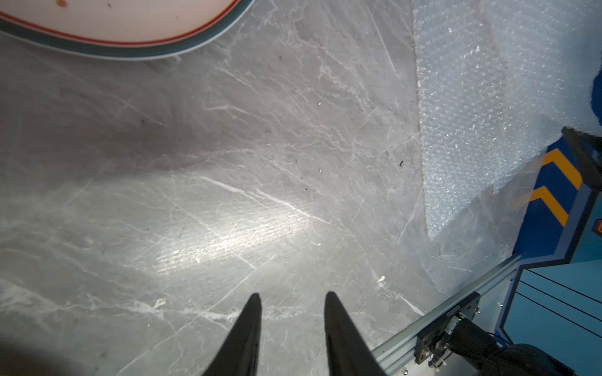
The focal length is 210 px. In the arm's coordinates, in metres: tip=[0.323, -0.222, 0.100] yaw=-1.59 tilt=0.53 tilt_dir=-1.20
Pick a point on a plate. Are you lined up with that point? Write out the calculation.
Plate: pixel (105, 29)
Where the gripper would land: (245, 228)
Error right in the picture ≈ -0.059 m
Error up in the picture ≈ 0.112 m
Picture right, in the arm's axes = (cos(yaw), sin(yaw)) = (cos(-1.59), sin(-1.59)) = (-0.019, -1.000)
Picture up, in the arm's axes = (-sin(yaw), cos(yaw)) = (1.000, -0.019)
Move = error right × picture right + error up × picture up = -0.059 × (-0.019, -1.000) + 0.112 × (1.000, -0.019) = (0.113, 0.057) m
New position = tip + move = (0.323, -0.222) + (0.113, 0.057) = (0.436, -0.165) m
Length of the move = √(0.113² + 0.057²) = 0.127 m
Lined up (within 0.02 m)? 0.127 ≥ 0.02, so no
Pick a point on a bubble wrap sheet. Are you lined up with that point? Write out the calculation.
Bubble wrap sheet: pixel (509, 56)
Where the gripper would land: (245, 228)
Error right in the picture ≈ 0.356 m
Error up in the picture ≈ 0.149 m
Picture right, in the arm's axes = (cos(yaw), sin(yaw)) = (cos(-1.59), sin(-1.59)) = (-0.019, -1.000)
Picture up, in the arm's axes = (-sin(yaw), cos(yaw)) = (1.000, -0.019)
Move = error right × picture right + error up × picture up = 0.356 × (-0.019, -1.000) + 0.149 × (1.000, -0.019) = (0.142, -0.359) m
New position = tip + move = (0.323, -0.222) + (0.142, -0.359) = (0.465, -0.581) m
Length of the move = √(0.142² + (-0.359)²) = 0.386 m
Lined up (within 0.02 m)? 0.386 ≥ 0.02, so no
